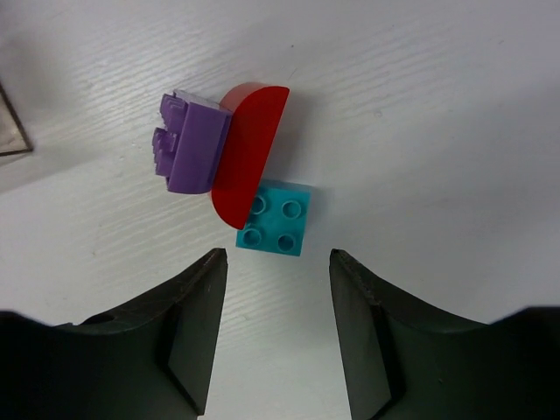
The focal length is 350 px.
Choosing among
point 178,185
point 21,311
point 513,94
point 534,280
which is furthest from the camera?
point 21,311

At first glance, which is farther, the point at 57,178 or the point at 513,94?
the point at 57,178

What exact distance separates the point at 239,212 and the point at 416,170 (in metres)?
0.090

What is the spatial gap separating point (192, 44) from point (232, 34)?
0.065ft

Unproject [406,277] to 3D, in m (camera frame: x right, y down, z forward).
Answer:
(0.070, 0.037, 0.184)

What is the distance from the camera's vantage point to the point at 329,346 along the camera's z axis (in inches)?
7.79

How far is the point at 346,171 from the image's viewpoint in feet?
0.566

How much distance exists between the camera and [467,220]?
0.175m

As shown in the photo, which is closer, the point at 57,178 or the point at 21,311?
the point at 57,178

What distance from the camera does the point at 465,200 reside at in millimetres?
172

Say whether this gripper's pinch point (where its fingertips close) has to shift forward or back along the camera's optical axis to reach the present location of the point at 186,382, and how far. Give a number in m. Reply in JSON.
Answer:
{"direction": "back", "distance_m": 0.058}

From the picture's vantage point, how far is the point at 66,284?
200mm

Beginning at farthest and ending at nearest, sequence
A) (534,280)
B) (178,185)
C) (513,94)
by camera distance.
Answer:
(534,280) → (513,94) → (178,185)

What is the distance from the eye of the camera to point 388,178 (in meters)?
0.172

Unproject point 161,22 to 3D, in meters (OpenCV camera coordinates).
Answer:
(-0.054, -0.088, 0.161)

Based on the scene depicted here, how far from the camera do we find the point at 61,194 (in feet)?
0.609

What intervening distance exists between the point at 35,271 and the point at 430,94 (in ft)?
0.769

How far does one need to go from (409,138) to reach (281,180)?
66 millimetres

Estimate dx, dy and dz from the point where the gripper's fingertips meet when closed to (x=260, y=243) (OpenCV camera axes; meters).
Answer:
(-0.008, -0.004, 0.015)

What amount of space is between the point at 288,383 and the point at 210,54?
188 millimetres

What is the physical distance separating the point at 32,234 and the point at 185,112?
136mm

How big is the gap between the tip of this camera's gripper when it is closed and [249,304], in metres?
0.059

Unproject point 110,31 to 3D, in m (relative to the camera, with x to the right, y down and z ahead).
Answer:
(-0.080, -0.085, 0.163)

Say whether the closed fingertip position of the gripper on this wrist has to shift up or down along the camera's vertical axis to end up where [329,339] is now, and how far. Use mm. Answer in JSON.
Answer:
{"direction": "down", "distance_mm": 54}

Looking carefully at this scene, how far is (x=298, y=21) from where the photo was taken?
0.157 m

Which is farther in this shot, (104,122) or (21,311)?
(21,311)

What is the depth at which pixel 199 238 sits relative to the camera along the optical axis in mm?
187
